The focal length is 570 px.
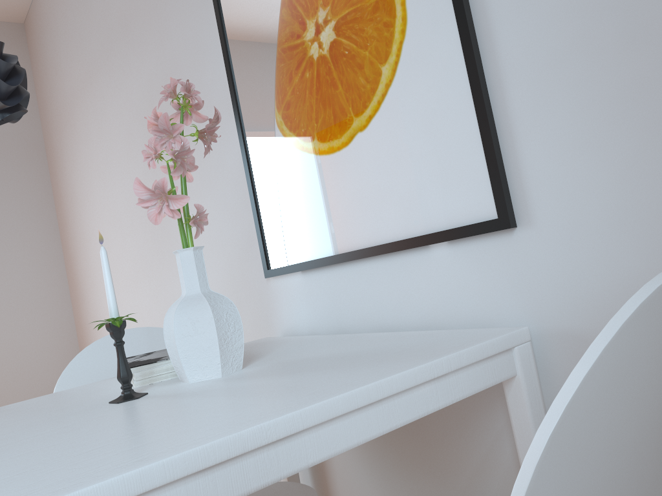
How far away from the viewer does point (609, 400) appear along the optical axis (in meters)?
0.42

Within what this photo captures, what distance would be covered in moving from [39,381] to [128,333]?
2.13 meters

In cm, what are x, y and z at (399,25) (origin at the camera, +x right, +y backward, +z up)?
(16, -110, 41)

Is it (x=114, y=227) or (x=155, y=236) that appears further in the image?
(x=114, y=227)

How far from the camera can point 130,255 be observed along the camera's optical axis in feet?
8.15

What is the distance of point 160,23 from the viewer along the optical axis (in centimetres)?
197

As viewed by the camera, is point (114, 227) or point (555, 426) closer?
point (555, 426)

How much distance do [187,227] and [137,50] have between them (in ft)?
4.42

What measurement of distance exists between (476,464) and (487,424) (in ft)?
0.31

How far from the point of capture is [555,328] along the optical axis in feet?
3.03

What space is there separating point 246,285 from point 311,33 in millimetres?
752

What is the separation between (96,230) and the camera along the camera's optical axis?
2.84 meters

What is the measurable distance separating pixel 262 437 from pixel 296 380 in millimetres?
227

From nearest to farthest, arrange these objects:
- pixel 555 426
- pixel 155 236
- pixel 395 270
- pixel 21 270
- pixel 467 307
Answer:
1. pixel 555 426
2. pixel 467 307
3. pixel 395 270
4. pixel 155 236
5. pixel 21 270

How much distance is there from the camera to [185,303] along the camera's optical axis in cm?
103

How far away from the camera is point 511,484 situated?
1030mm

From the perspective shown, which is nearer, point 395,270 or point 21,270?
point 395,270

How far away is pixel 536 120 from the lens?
905mm

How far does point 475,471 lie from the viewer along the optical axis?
109cm

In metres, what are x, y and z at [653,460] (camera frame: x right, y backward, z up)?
(0.29, -0.49, -0.19)

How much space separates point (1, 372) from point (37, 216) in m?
0.91

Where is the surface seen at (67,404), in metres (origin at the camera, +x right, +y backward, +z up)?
(-0.45, -1.05, -0.30)

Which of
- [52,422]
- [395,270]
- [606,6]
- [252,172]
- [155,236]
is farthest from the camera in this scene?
[155,236]
